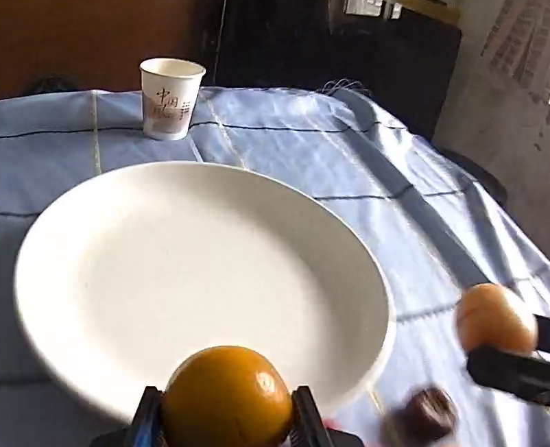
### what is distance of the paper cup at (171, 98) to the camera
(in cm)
roughly 44 centimetres

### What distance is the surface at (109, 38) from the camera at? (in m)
roughly 1.09 metres

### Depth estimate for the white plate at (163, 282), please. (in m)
roughly 0.29 metres

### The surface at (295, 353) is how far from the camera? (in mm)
roughly 271 millimetres

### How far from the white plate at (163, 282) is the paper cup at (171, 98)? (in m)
roughly 0.24 metres

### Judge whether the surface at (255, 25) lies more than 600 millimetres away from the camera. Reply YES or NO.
YES

